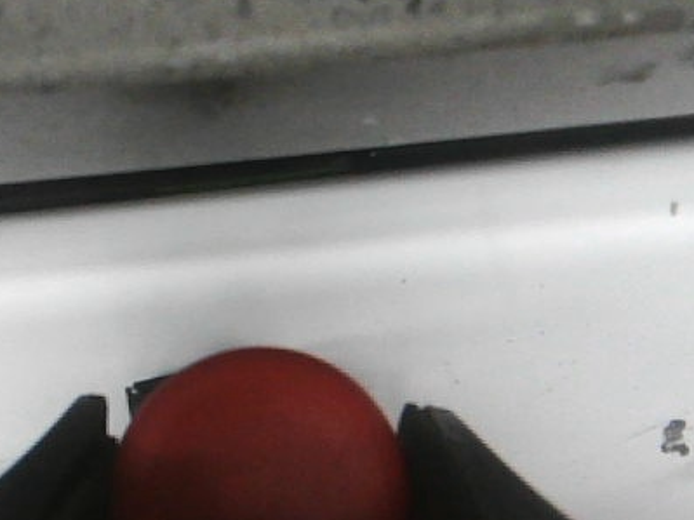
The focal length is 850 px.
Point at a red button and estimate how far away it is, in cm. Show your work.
Location: (263, 500)
Edges: (115, 508), (406, 508)
Span in the image = 406 - 115 = 291 px
Physical span ~ 3.6 cm
Depth = focal length * physical span / span in the image = 850 * 3.6 / 291 = 10.5 cm
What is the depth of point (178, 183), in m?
0.190
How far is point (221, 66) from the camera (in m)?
0.096
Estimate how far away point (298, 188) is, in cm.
19.1
